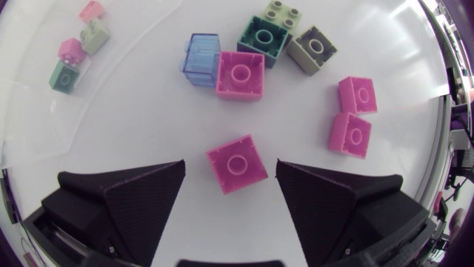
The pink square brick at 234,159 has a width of 31 mm.
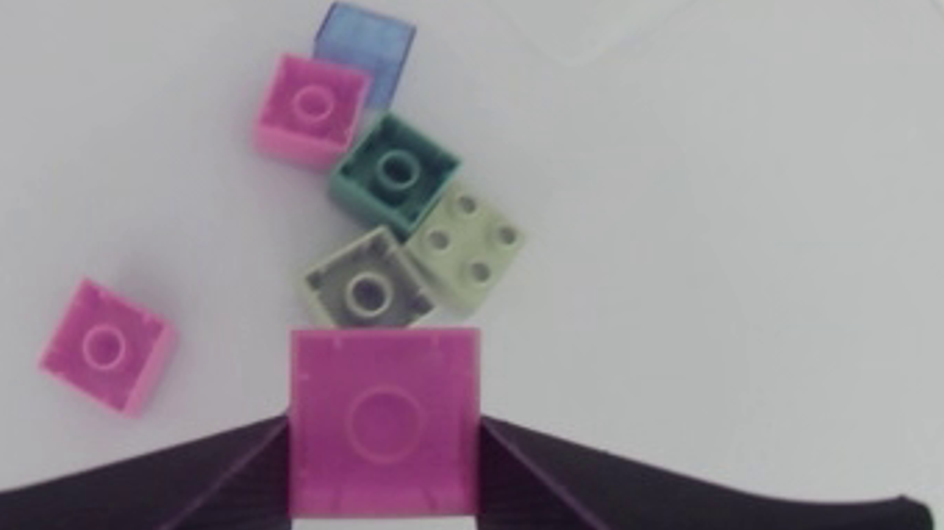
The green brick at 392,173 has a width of 32 mm.
